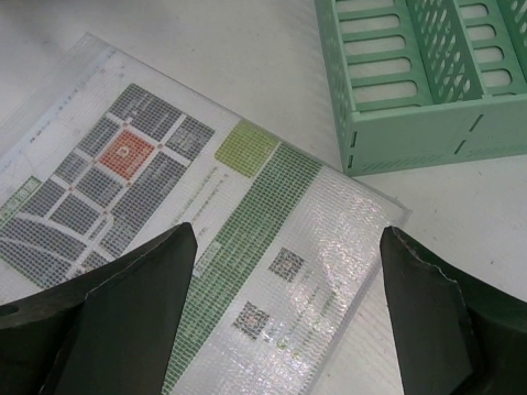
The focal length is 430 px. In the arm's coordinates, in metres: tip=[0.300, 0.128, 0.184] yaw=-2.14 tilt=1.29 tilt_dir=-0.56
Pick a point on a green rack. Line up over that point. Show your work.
Green rack: pixel (484, 37)
Going straight down, the gripper lands at: (300, 303)
Gap right in the picture: about 0.158 m
Gap up in the picture: about 0.224 m
Picture right, in the arm's axes = (cos(yaw), sin(yaw)) = (cos(-2.14), sin(-2.14)) = (-0.539, -0.842)
Picture up, in the arm's axes = (-sin(yaw), cos(yaw)) = (0.842, -0.539)
Move = gap right * picture right + gap up * picture up = 0.158 * (-0.539, -0.842) + 0.224 * (0.842, -0.539) = (0.103, -0.254) m
Target = tip + move = (0.300, 0.128) + (0.103, -0.254) = (0.403, -0.126) m
Length of the move = sqrt(0.103^2 + (-0.254)^2) = 0.274 m
Already lined up (within 0.02 m)? 0.274 >= 0.02, so no
